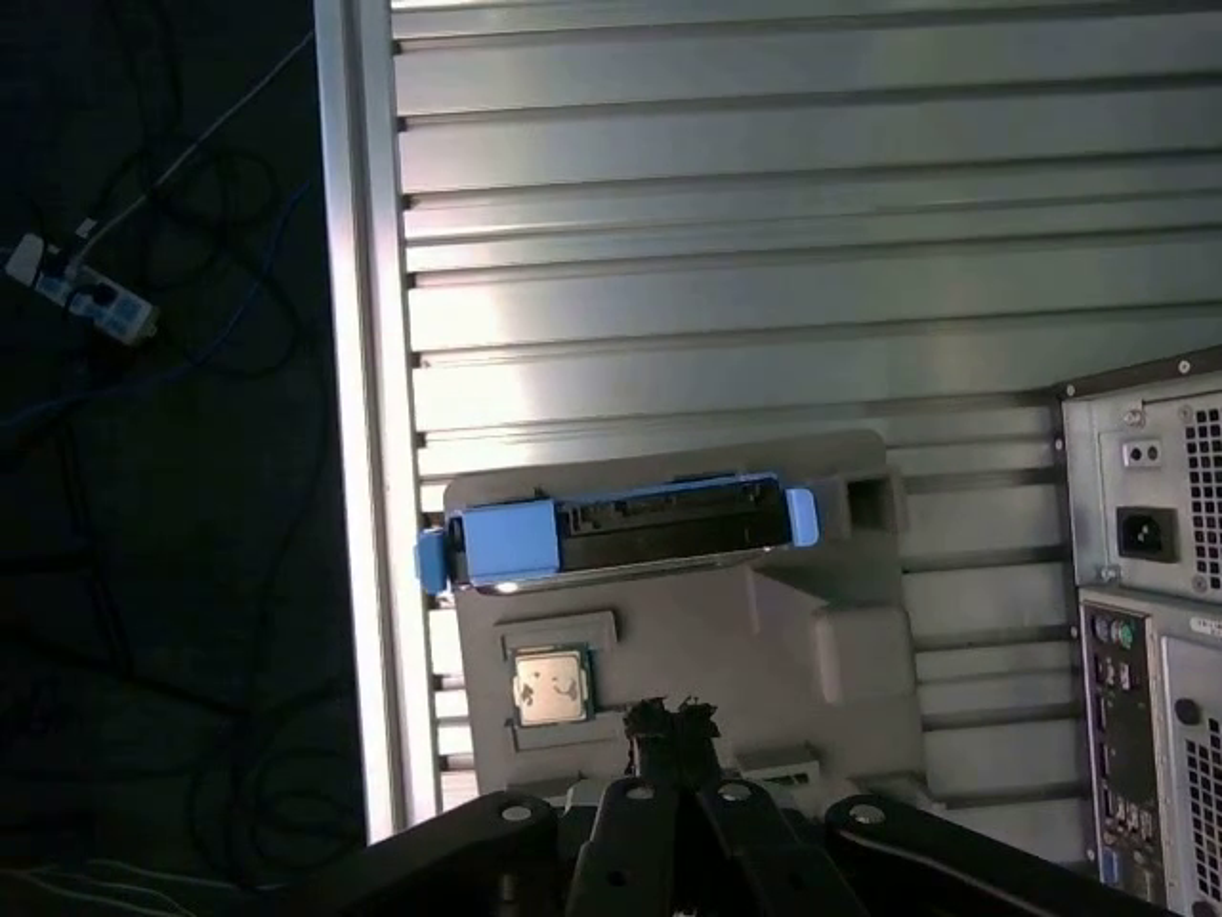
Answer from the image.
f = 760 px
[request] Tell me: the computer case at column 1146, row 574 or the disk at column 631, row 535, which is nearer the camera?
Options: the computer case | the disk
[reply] the disk
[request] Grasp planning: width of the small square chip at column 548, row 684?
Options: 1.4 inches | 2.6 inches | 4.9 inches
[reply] 1.4 inches
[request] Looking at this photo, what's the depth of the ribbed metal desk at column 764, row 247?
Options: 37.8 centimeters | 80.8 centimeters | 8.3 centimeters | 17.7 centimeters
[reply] 37.8 centimeters
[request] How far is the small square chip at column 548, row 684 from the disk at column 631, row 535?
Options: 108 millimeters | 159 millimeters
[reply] 159 millimeters
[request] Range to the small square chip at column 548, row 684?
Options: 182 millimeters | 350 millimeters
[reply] 350 millimeters
